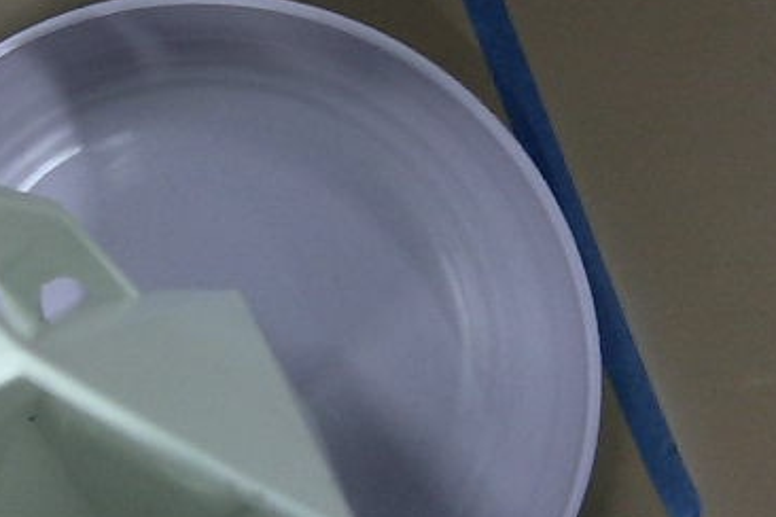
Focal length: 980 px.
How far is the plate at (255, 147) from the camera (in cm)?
23.5
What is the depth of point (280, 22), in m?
0.23
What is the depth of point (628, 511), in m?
0.26
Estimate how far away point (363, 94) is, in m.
0.23
